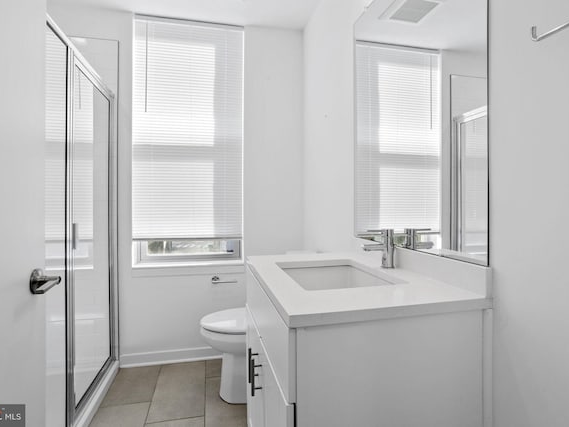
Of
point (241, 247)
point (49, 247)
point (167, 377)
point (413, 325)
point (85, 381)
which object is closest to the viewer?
point (413, 325)

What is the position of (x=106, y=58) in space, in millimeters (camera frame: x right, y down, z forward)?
(-1225, -1065, 2247)

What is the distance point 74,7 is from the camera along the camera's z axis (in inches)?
86.6

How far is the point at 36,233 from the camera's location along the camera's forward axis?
0.97 metres

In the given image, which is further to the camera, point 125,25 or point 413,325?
point 125,25

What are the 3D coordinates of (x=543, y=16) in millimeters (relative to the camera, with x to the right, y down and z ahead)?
(568, -433, 745)

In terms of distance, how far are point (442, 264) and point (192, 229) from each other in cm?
178

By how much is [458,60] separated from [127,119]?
6.78 feet

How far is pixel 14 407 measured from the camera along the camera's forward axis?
0.84m

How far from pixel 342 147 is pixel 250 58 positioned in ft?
3.88

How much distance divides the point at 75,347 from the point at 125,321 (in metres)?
0.73

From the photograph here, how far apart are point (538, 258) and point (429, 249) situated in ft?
1.32

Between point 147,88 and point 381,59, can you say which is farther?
point 147,88

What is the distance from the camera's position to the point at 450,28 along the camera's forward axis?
1061 mm

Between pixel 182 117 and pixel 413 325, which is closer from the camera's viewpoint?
pixel 413 325

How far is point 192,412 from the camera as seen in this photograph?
1.76m

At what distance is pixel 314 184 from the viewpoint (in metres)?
2.32

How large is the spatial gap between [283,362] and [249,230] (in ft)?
5.67

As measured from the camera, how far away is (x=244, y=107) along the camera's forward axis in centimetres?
249

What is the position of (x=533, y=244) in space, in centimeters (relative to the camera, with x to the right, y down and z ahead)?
(57, 7, 78)

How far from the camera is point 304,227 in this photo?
8.40ft

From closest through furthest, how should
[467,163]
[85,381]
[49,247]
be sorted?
[467,163], [49,247], [85,381]

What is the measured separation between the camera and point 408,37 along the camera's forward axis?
1.28m
